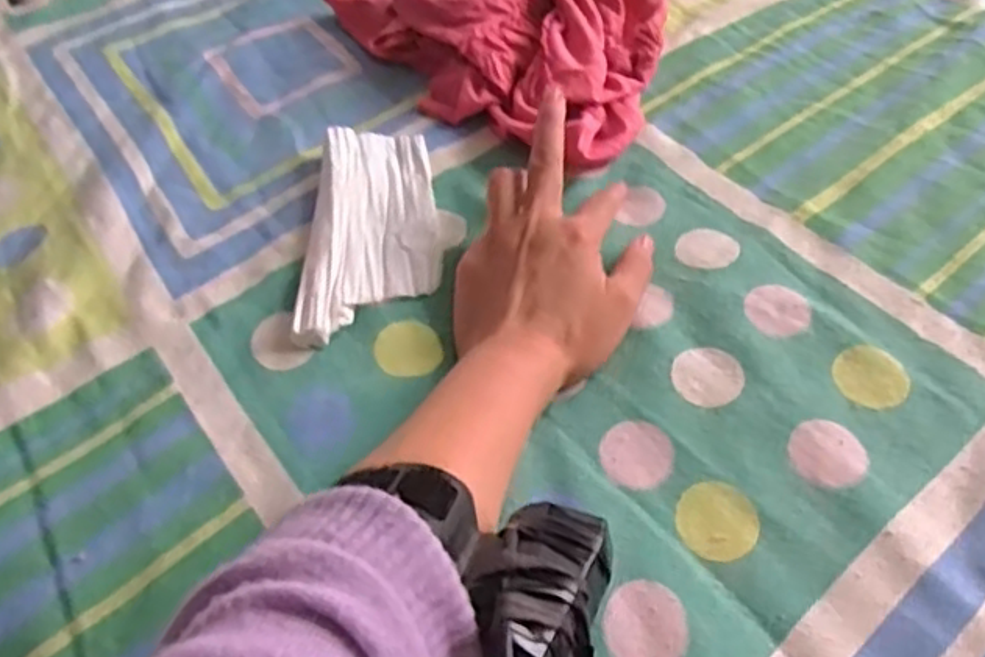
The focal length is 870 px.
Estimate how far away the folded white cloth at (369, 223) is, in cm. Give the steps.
Endpoints: (364, 132), (324, 345)
True size ≈ 12.4 cm
Size in pixels = √((364 − 324)² + (345 − 132)²) = 217 px
Distance = focal length × true size ÷ size in pixels = 870 × 12.4 ÷ 217 = 49.7 cm
